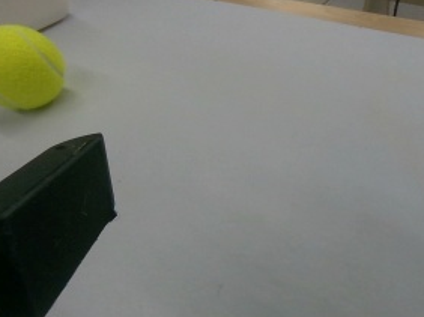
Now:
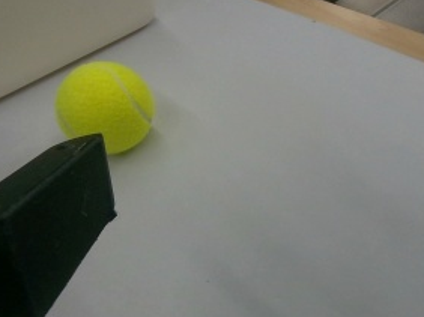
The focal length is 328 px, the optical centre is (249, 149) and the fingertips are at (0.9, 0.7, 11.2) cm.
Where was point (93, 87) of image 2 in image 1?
out of view
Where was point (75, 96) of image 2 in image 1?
out of view
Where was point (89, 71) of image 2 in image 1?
out of view
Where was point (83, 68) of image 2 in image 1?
out of view
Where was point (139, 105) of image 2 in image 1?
[46, 57]
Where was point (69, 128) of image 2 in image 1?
out of view
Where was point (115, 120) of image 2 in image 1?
[24, 68]
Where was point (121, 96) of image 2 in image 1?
[26, 47]
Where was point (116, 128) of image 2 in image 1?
[26, 76]
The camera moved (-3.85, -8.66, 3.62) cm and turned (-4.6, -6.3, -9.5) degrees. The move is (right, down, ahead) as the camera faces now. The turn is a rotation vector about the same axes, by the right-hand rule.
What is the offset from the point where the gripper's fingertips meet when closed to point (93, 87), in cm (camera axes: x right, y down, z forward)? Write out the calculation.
Same point in image 1: out of view, so can't triangulate
Depth ≈ 21.4 cm
Right of the camera = (x − centre x) × depth / focal length = (93 − 249) × 21.4 / 328 = -10.2 cm
Down from the camera = (y − centre y) × depth / focal length = (87 − 149) × 21.4 / 328 = -4.0 cm
From the fingertips = (right, down, depth) − fingertips = (-10.2, -4.0, 21.4) − (0.9, 0.7, 11.2) = (-11.1, -4.7, 10.2) cm
Between the fingers? no
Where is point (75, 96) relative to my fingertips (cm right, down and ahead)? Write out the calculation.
Same point in image 1: out of view, so can't triangulate
Depth ≈ 21.2 cm
Right of the camera = (x − centre x) × depth / focal length = (75 − 249) × 21.2 / 328 = -11.2 cm
Down from the camera = (y − centre y) × depth / focal length = (96 − 149) × 21.2 / 328 = -3.4 cm
From the fingertips = (right, down, depth) − fingertips = (-11.2, -3.4, 21.2) − (0.9, 0.7, 11.2) = (-12.1, -4.1, 10.0) cm
Between the fingers? no
